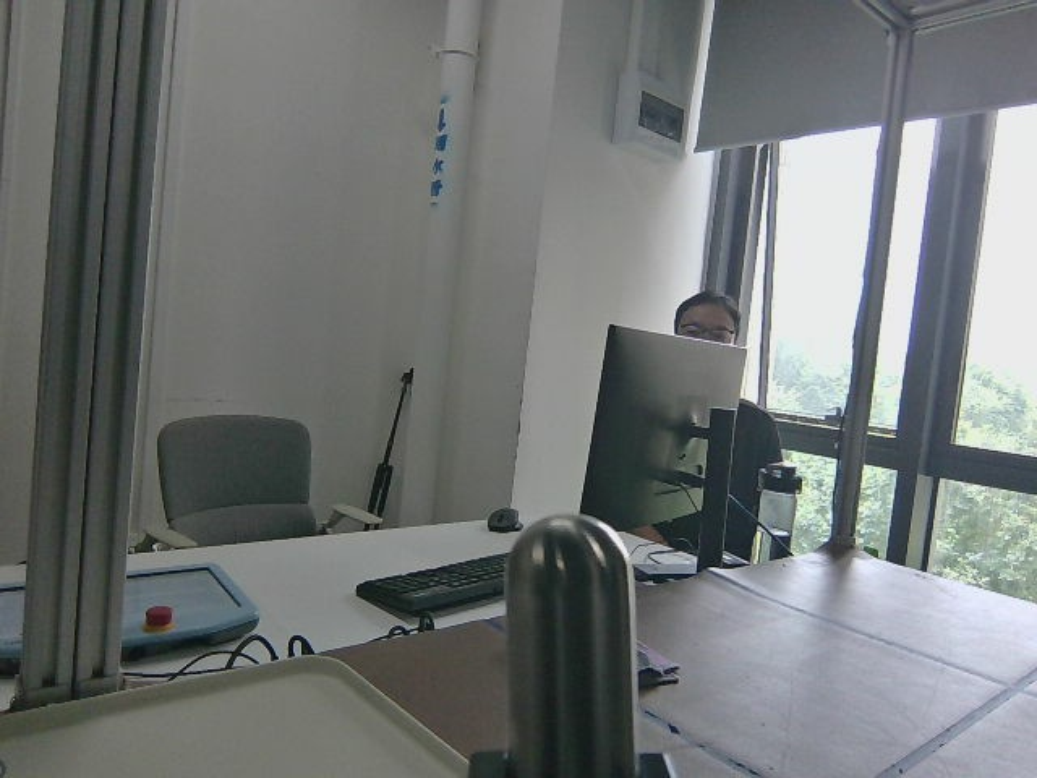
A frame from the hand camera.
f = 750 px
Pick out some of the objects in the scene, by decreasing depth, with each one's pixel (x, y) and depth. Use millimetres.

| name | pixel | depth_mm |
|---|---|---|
| gray office chair | [224, 478] | 2059 |
| black computer mouse | [506, 519] | 1664 |
| clear water bottle | [780, 483] | 1387 |
| black computer monitor | [657, 394] | 1217 |
| black keyboard | [482, 579] | 1197 |
| beige plastic tray | [310, 717] | 579 |

